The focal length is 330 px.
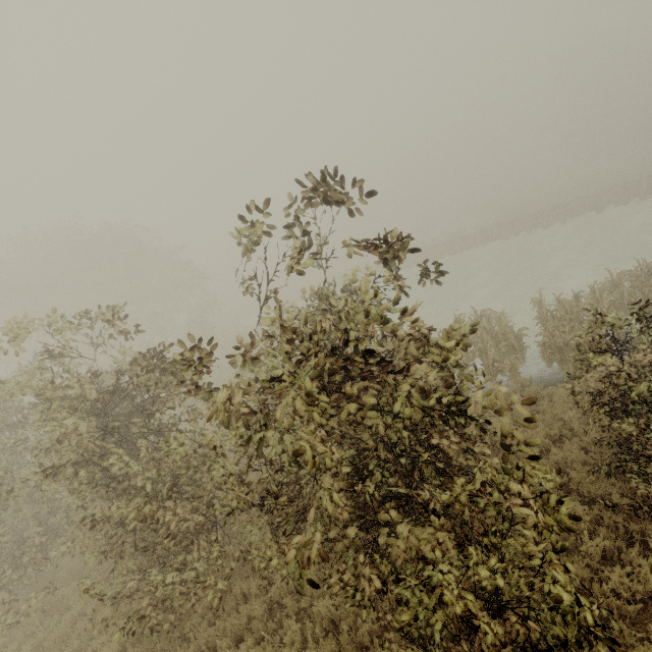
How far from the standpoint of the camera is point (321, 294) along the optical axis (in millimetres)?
5410

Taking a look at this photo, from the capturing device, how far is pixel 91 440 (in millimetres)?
6250

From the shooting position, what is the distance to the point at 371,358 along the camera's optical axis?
3.35 meters

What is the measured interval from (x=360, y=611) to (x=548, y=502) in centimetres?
538

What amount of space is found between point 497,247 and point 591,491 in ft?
103

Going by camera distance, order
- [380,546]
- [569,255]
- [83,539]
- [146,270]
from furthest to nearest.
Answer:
1. [146,270]
2. [569,255]
3. [83,539]
4. [380,546]

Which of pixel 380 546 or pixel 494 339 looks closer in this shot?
pixel 380 546

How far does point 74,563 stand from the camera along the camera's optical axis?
33.6 feet

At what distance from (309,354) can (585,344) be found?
5302mm

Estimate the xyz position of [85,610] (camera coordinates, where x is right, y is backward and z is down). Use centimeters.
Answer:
(-645, -873, 762)

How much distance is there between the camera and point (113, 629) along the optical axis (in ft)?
24.5

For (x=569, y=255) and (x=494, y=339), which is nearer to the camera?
(x=494, y=339)

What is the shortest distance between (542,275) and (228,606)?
2368 cm

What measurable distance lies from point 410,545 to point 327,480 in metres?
1.22

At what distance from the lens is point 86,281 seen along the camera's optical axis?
25.7 m

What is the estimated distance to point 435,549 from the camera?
3000 mm

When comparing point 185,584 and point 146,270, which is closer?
point 185,584

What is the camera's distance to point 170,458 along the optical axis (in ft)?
22.3

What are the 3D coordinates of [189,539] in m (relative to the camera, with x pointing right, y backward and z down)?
(-2.77, -6.64, 4.35)

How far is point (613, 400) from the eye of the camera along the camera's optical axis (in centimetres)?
591

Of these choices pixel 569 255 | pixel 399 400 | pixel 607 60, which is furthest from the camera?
pixel 607 60
